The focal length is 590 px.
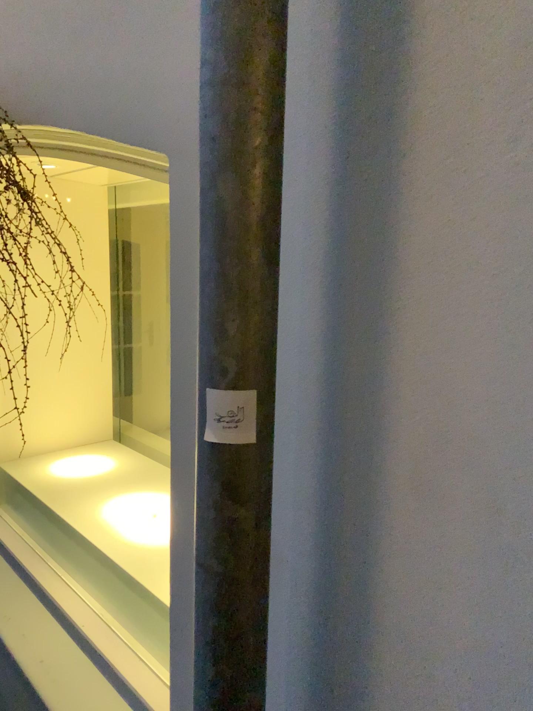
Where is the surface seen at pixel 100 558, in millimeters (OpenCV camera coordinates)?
(-468, 595, 1667)

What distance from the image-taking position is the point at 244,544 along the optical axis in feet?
1.81

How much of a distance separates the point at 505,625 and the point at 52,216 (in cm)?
111

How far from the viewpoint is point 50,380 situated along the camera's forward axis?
7.21 ft

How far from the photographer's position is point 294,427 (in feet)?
2.25

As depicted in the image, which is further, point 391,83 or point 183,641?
point 183,641

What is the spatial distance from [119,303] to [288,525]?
1675mm

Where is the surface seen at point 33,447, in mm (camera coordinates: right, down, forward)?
(-919, 394, 2334)

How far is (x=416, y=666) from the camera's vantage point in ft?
1.90

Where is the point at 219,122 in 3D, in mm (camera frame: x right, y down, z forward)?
(-39, -192, 503)

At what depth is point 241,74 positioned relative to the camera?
1.61 feet

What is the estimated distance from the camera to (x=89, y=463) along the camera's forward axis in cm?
219

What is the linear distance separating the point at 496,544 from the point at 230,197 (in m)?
0.38

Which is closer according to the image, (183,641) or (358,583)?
(358,583)

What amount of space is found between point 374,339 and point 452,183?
16cm

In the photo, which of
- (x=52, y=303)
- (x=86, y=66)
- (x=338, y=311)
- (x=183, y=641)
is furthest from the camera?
(x=52, y=303)

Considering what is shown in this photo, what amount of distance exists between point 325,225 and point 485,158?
7.3 inches

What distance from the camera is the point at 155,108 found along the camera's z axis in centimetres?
86

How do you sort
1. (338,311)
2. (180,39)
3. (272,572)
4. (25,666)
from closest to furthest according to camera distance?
(338,311)
(272,572)
(180,39)
(25,666)

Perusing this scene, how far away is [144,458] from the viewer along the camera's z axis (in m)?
2.31

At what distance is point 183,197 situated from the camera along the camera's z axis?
0.84 meters

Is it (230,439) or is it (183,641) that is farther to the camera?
(183,641)

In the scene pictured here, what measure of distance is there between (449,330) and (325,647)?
40 cm
